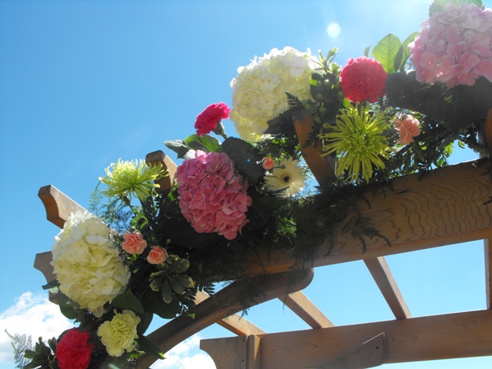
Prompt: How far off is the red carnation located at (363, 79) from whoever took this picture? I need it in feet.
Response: 3.8

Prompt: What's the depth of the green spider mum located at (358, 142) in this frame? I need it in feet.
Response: 3.8

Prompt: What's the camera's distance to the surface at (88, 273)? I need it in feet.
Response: 4.0

